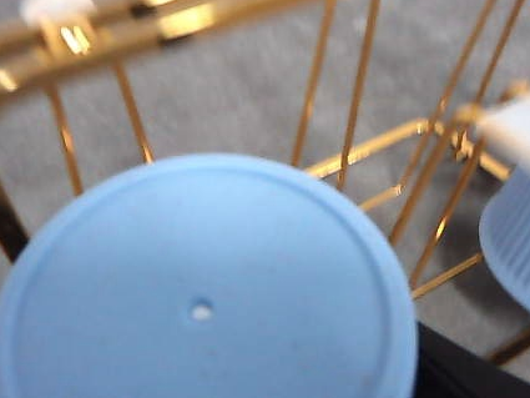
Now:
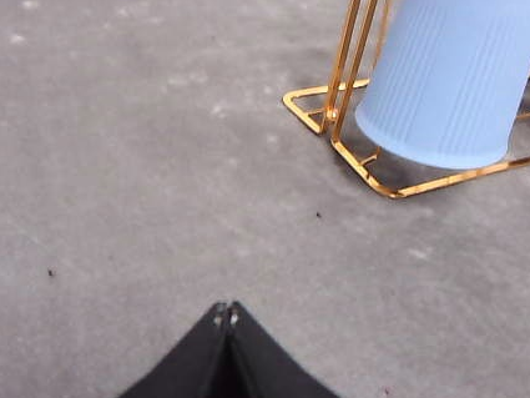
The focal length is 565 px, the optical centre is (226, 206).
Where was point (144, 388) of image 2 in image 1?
on the gripper
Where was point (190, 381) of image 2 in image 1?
on the gripper
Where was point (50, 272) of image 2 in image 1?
out of view
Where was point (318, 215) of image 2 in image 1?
out of view
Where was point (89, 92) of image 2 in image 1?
out of view
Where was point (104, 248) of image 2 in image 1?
out of view
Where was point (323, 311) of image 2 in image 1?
out of view
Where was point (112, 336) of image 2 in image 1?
out of view
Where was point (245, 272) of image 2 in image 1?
out of view
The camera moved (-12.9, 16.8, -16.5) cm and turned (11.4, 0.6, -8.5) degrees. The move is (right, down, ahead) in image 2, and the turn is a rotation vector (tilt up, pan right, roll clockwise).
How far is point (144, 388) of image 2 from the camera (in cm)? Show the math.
Same point in image 1: it moves with the camera, so can't triangulate
Depth: about 9.0 cm
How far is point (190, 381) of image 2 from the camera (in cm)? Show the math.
Same point in image 1: it moves with the camera, so can't triangulate
Depth: about 9.2 cm
